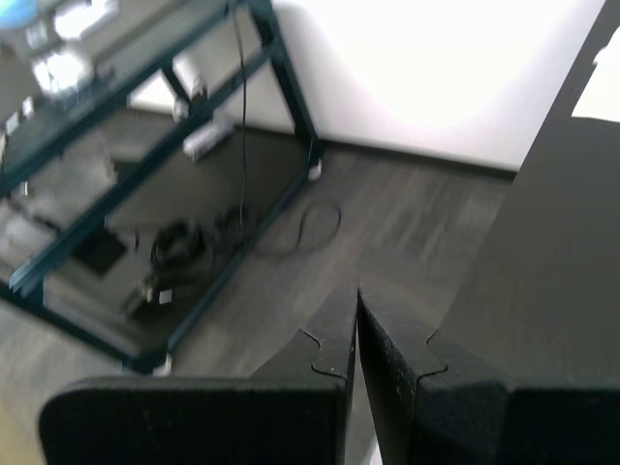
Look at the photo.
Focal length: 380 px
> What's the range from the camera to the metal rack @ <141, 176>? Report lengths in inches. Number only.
48.8
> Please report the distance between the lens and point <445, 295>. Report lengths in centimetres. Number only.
132.8
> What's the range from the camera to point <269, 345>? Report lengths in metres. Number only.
1.383
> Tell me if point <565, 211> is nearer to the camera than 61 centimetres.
Yes
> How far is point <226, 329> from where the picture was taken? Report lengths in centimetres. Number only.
147.4
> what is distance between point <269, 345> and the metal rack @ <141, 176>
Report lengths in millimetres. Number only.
734
